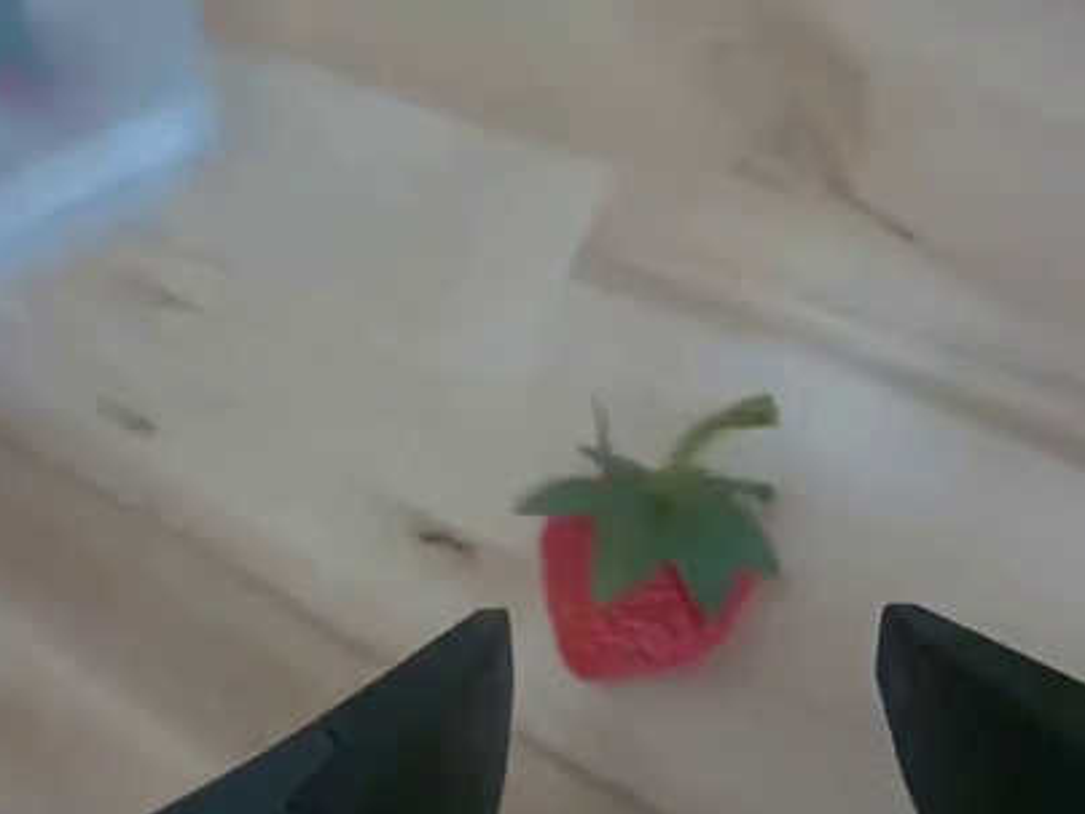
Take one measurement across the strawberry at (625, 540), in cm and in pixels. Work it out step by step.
Physical size ≈ 3.2 cm
Edges: (540, 546), (760, 532)
Size in the image = √((760 − 540)² + (546 − 532)²) = 220 px
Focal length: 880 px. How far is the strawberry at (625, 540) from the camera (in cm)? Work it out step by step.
Distance = focal length × physical size ÷ size in the image = 880 × 3.2 ÷ 220 = 12.8 cm
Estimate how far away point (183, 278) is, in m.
0.181
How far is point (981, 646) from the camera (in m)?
0.091
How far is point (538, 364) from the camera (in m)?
0.156
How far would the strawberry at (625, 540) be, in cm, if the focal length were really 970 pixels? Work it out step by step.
Distance = focal length × physical size ÷ size in the image = 970 × 3.2 ÷ 220 = 14.1 cm
